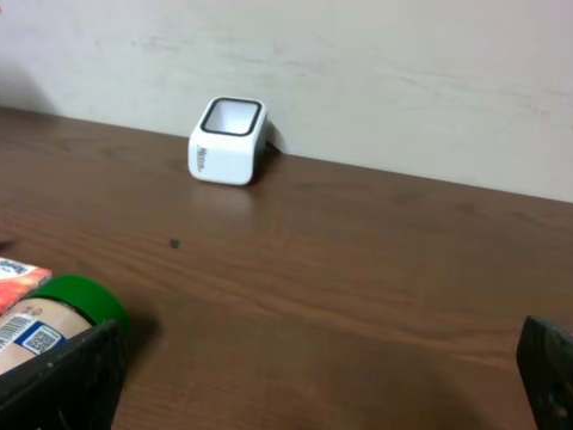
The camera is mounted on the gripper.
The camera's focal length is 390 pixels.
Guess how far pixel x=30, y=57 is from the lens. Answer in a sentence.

The camera is 684 millimeters from pixel x=30, y=57.

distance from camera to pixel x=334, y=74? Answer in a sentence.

Pixel x=334, y=74 sits about 544 millimeters away.

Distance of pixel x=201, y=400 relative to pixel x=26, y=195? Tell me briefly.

roughly 366 millimeters

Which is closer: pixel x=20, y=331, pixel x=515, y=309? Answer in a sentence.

Pixel x=20, y=331 is in front.

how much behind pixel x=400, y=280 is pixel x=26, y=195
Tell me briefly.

By about 112 millimeters.

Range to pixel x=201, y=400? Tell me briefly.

Depth: 262 millimeters.

